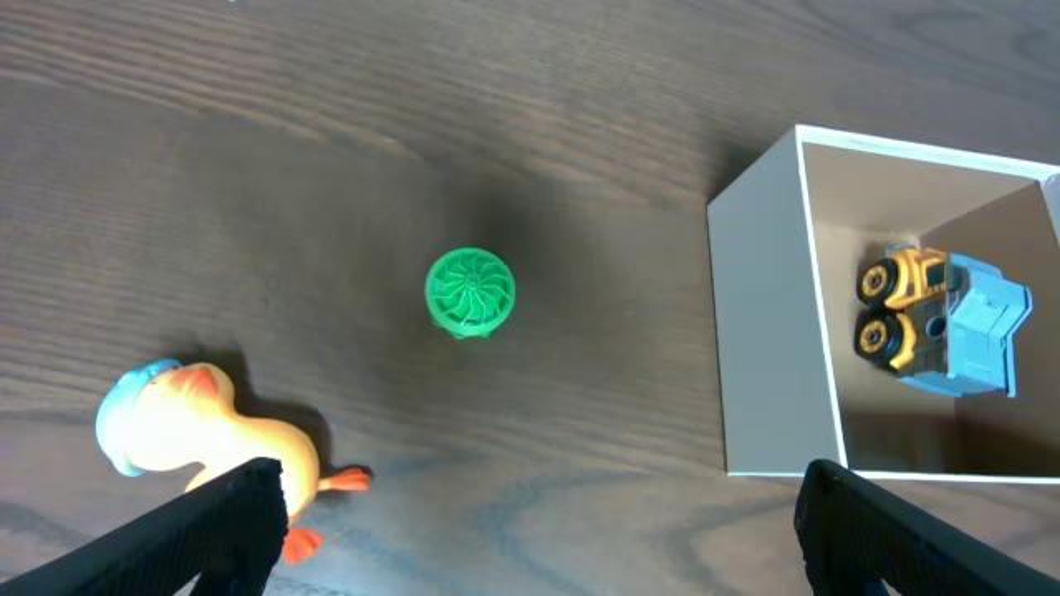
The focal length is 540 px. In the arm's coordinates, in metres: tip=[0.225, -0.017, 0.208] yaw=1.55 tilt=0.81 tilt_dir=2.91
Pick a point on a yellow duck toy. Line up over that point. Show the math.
Yellow duck toy: at (171, 424)
Going straight down, the gripper lands at: (448, 482)
Gap right in the picture ≈ -0.129 m
Gap up in the picture ≈ 0.024 m
Picture right, in the arm's axes = (cos(yaw), sin(yaw)) = (cos(1.55), sin(1.55)) = (0.021, 1.000)
Picture up, in the arm's axes = (-sin(yaw), cos(yaw)) = (-1.000, 0.021)
Move = gap right × picture right + gap up × picture up = -0.129 × (0.021, 1.000) + 0.024 × (-1.000, 0.021) = (-0.027, -0.128) m
Target = tip + move = (0.225, -0.017) + (-0.027, -0.128) = (0.198, -0.145) m
Length of the move = √((-0.027)² + (-0.128)²) = 0.131 m
Lined up before moving (within 0.02 m)? 0.131 ≥ 0.02, so no
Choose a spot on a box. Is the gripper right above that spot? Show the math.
Box: at (845, 196)
Going straight down, the gripper lands at: (448, 482)
Gap right in the picture ≈ 0.245 m
Gap up in the picture ≈ 0.180 m
Picture right, in the arm's axes = (cos(yaw), sin(yaw)) = (cos(1.55), sin(1.55)) = (0.021, 1.000)
Picture up, in the arm's axes = (-sin(yaw), cos(yaw)) = (-1.000, 0.021)
Move = gap right × picture right + gap up × picture up = 0.245 × (0.021, 1.000) + 0.180 × (-1.000, 0.021) = (-0.175, 0.249) m
Target = tip + move = (0.225, -0.017) + (-0.175, 0.249) = (0.050, 0.232) m
Length of the move = √((-0.175)² + 0.249²) = 0.304 m
Lined up (within 0.02 m)? 0.304 ≥ 0.02, so no
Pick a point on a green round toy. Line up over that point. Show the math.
Green round toy: at (469, 278)
Going straight down, the gripper lands at: (448, 482)
Gap right in the picture ≈ 0.005 m
Gap up in the picture ≈ 0.110 m
Picture right, in the arm's axes = (cos(yaw), sin(yaw)) = (cos(1.55), sin(1.55)) = (0.021, 1.000)
Picture up, in the arm's axes = (-sin(yaw), cos(yaw)) = (-1.000, 0.021)
Move = gap right × picture right + gap up × picture up = 0.005 × (0.021, 1.000) + 0.110 × (-1.000, 0.021) = (-0.110, 0.007) m
Target = tip + move = (0.225, -0.017) + (-0.110, 0.007) = (0.115, -0.010) m
Length of the move = √((-0.110)² + 0.007²) = 0.110 m
Lined up before moving (within 0.02 m)? 0.110 ≥ 0.02, so no
